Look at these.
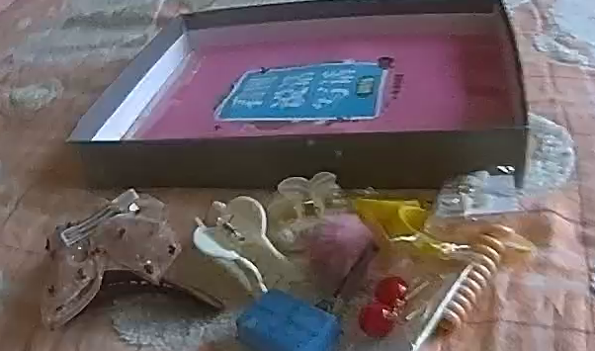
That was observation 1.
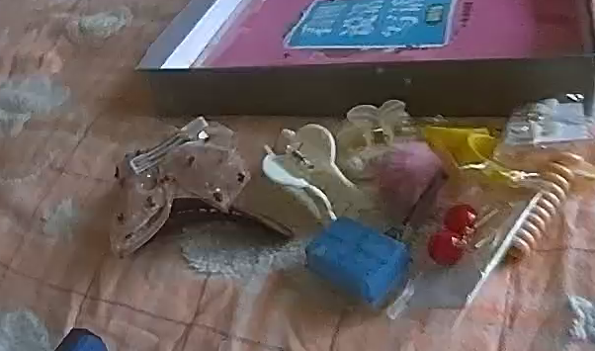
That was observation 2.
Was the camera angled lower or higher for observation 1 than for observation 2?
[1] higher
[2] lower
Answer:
[1] higher
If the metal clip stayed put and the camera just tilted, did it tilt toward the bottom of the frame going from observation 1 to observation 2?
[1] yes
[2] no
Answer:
[1] yes
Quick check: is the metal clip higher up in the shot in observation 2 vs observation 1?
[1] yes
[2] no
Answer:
[1] yes
